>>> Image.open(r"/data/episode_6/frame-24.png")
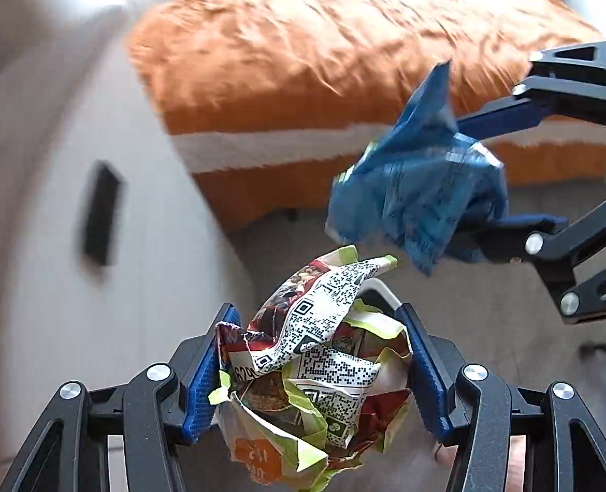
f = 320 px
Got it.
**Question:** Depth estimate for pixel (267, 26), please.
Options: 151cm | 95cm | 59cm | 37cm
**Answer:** 59cm

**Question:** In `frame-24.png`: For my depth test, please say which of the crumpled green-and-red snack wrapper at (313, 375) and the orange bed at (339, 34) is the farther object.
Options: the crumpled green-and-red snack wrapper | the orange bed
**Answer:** the orange bed

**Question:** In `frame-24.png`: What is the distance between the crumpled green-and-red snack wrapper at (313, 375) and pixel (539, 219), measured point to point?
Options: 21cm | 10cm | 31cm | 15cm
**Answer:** 10cm

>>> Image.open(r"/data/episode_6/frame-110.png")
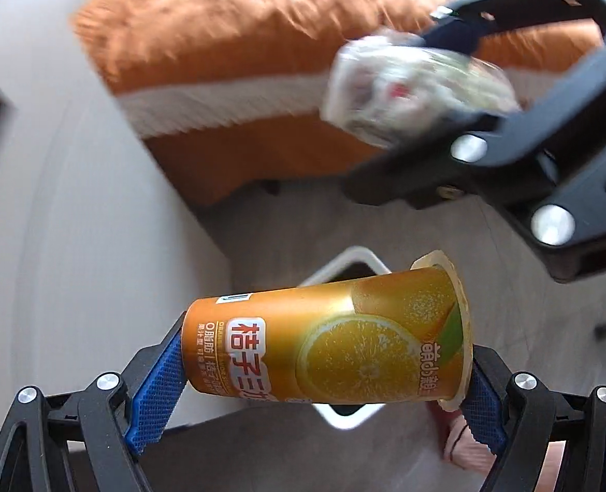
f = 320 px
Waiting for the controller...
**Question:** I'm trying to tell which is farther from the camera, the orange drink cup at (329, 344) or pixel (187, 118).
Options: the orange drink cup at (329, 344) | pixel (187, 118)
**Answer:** pixel (187, 118)

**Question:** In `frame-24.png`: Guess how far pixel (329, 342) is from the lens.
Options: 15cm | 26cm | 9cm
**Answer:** 9cm

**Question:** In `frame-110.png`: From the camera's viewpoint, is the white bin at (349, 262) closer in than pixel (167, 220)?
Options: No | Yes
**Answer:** No

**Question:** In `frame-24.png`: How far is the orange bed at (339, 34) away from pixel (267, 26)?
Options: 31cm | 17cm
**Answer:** 17cm

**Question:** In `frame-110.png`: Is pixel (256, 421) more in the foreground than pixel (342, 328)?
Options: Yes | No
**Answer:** No

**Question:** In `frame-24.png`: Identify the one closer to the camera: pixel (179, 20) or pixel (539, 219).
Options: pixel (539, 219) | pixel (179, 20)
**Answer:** pixel (539, 219)

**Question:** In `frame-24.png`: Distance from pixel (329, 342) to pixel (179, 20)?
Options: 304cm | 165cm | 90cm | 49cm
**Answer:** 90cm

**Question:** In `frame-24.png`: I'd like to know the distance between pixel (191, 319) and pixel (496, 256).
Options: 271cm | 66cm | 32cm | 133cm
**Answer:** 32cm

